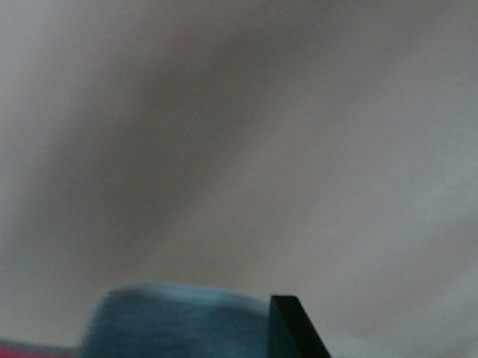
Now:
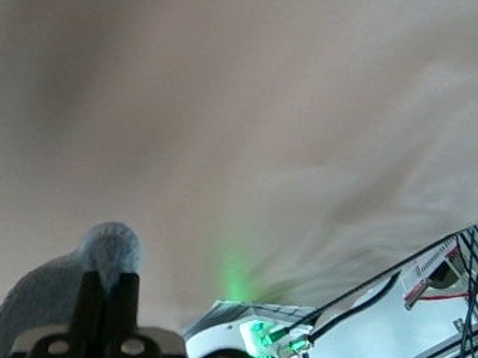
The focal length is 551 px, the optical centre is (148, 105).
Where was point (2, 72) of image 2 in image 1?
[79, 180]
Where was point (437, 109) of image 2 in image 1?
out of view
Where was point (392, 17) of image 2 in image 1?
[451, 198]
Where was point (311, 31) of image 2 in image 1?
[371, 197]
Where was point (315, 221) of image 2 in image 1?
out of view
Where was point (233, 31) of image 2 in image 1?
[297, 183]
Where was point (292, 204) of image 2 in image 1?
out of view
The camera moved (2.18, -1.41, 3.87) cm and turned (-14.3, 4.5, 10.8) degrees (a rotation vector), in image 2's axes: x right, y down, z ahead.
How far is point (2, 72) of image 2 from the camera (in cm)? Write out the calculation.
Same point in image 1: (79, 180)
Lens distortion: small
Without the rotation = (79, 180) rotated by (14.3, -4.5, -10.8) degrees = (38, 58)
Parallax in x = 38 − 2 = 36 px
Pixels from centre = 38 − 148 = -110 px
Depth = (focal length × move right − pixels from centre × move ahead) / parallax = (551 × 2.18 − (-110) × 3.87) / 36 = (1201.18 − (-425.7)) / 36 = 1626.88 / 36 = 45.2 cm
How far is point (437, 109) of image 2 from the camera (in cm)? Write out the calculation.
Same point in image 1: out of view, so can't triangulate
Depth by eye ≈ 57.5 cm
